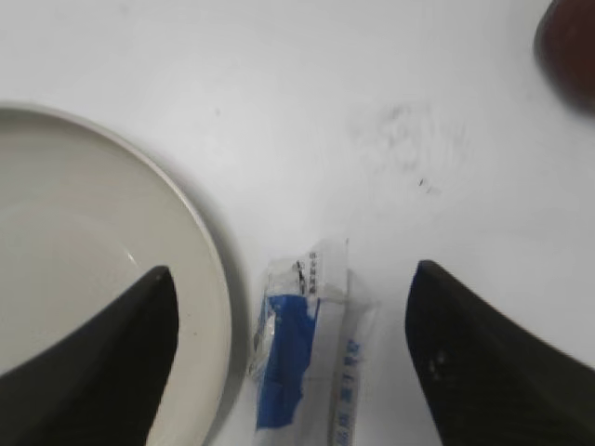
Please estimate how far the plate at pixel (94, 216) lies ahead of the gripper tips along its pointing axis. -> 3.9 inches
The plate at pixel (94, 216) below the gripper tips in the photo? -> no
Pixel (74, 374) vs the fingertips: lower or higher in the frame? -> lower
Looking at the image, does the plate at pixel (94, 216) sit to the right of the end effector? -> no
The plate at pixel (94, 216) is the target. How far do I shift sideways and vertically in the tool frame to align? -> 3.7 inches to the left, 0.8 inches down
